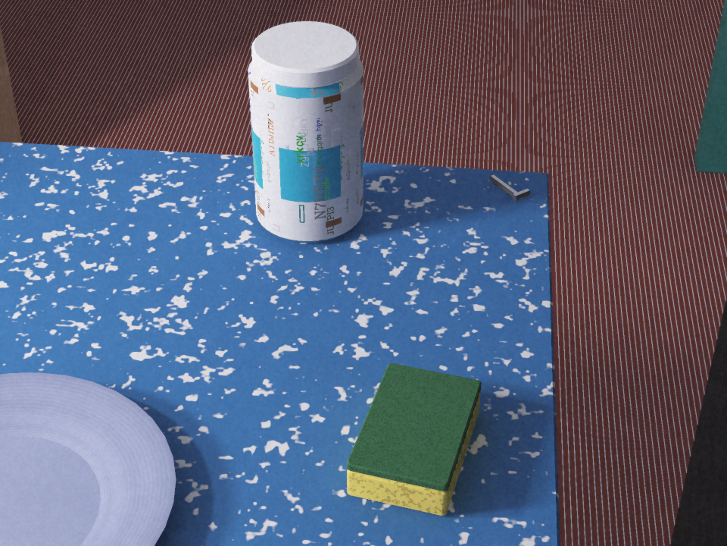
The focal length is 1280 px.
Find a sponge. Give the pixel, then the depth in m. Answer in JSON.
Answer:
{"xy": [414, 439], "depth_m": 0.777}

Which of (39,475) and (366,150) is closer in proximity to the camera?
(39,475)

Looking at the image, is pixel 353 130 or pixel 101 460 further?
pixel 353 130

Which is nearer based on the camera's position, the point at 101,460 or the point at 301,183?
the point at 101,460

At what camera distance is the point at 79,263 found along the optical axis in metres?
0.961

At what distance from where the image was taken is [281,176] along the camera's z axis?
3.097ft

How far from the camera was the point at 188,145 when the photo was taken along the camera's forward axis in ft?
8.730

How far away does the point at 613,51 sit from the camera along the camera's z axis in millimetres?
2996

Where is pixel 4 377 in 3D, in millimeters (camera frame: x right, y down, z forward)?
(-235, 68, 837)

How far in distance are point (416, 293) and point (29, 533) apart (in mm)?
330

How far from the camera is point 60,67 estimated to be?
2.921 metres

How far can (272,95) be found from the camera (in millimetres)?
905

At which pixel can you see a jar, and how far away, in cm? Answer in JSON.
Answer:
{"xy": [307, 130], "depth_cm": 91.5}

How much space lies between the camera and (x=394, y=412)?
31.33 inches

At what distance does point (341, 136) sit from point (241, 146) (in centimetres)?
175.2

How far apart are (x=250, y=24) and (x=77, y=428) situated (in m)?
2.391

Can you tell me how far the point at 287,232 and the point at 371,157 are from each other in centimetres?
166.8

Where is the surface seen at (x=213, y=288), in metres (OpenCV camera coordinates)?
(-0.110, 0.011, 0.938)

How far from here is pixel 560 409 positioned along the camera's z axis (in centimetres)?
203.9
